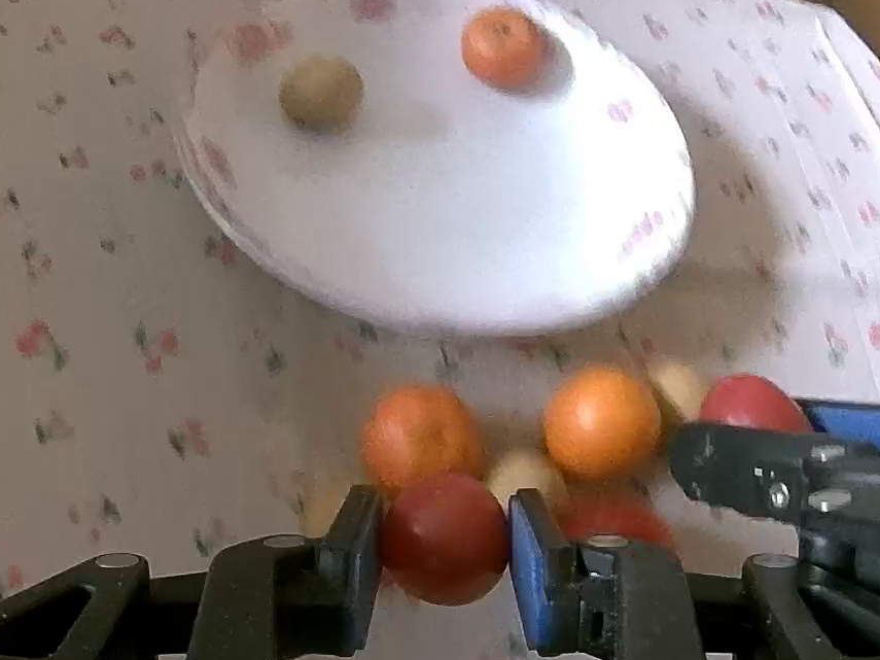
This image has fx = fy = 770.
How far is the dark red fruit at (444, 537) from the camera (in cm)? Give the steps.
Physical size: about 2.5 cm
Edge pixels: (444, 475), (444, 605)
Size in pixels = 605 - 475 = 130 px
Distance = focal length * physical size / size in pixels = 770 * 2.5 / 130 = 14.8 cm
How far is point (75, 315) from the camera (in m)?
0.224
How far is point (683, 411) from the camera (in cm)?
22.9
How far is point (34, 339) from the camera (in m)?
0.216
